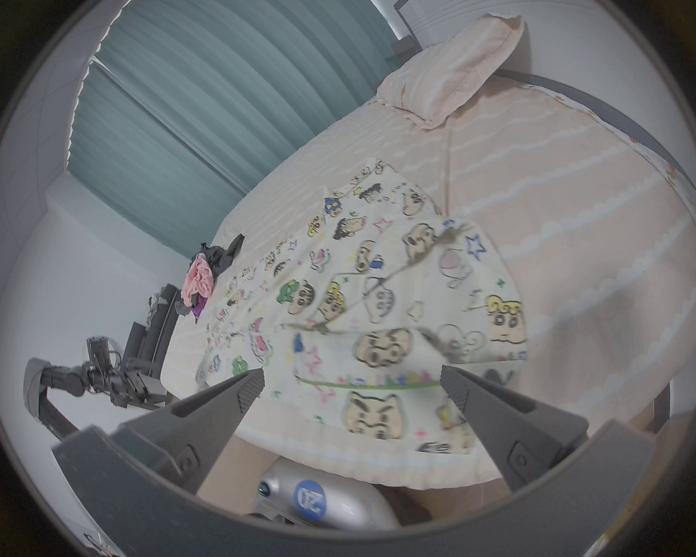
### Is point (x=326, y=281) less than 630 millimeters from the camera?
yes

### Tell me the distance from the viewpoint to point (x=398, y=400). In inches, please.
approx. 4.8 inches

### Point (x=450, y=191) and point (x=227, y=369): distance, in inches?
approx. 18.7 inches

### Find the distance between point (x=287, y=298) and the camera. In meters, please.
approx. 0.310 meters

